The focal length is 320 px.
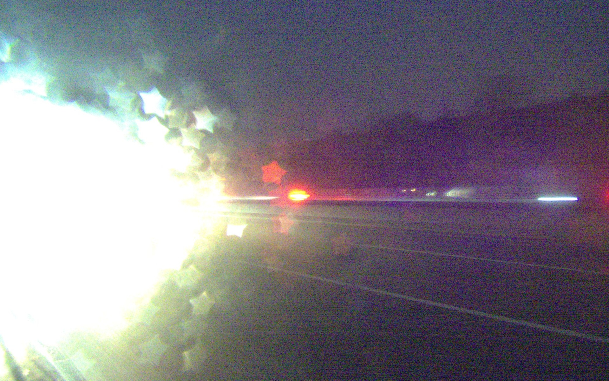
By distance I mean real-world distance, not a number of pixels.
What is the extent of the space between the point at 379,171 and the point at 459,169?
35.5ft

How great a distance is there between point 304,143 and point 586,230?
56.2 metres

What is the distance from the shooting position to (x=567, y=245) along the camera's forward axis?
8890 mm

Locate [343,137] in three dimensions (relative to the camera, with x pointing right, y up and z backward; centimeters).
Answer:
(801, 924, -5805)

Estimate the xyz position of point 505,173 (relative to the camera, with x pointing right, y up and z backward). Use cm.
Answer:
(2222, 165, -3425)

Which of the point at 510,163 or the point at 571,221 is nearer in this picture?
the point at 571,221

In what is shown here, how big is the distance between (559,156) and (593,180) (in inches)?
153

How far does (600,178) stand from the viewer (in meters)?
29.0

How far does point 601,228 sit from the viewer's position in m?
9.64

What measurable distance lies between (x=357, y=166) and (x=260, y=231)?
36.5 metres

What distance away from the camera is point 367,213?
592 inches

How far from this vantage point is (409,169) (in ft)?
139

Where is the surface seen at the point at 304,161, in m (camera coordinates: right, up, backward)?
(0.86, 4.80, -56.13)

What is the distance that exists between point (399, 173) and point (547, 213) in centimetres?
3417

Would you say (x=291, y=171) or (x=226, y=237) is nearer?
(x=226, y=237)

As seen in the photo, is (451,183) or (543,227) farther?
(451,183)

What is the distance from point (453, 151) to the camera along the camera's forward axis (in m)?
41.1

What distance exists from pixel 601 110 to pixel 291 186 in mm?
42463

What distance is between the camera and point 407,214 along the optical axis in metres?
13.8

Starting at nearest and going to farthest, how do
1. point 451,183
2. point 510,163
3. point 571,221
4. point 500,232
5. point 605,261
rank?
point 605,261 → point 571,221 → point 500,232 → point 510,163 → point 451,183

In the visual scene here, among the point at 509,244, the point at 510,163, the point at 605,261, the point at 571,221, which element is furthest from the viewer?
the point at 510,163

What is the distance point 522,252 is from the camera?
25.8 ft

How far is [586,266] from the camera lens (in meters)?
6.09
